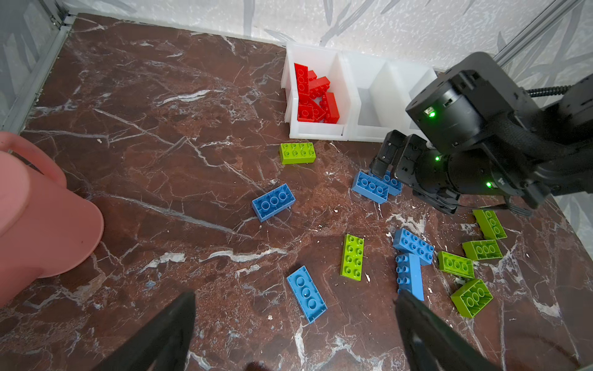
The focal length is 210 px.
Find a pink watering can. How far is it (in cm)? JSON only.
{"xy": [50, 222], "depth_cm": 20.6}
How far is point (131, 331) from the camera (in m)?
0.249
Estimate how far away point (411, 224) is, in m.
0.404
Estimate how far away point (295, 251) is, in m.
0.332
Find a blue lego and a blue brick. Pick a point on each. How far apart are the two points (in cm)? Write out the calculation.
Blue lego: at (367, 186), depth ≈ 39.3 cm
Blue brick: at (313, 307), depth ≈ 29.7 cm
Difference across the image ≈ 19.5 cm
Depth difference = 39.3 - 29.7 = 9.6 cm
Straight-line distance = √(difference across the image² + depth difference²) = √(19.5² + 9.6²) = 21.7 cm
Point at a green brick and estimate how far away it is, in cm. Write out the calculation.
Pixel: (295, 152)
Edge pixels: (279, 154), (314, 152)
Size in pixels = √((314 - 279)² + (154 - 152)²) = 35 px
Physical size ≈ 6.7 cm
Depth = focal length × physical size / size in pixels = 210 × 6.7 / 35 = 40.2 cm
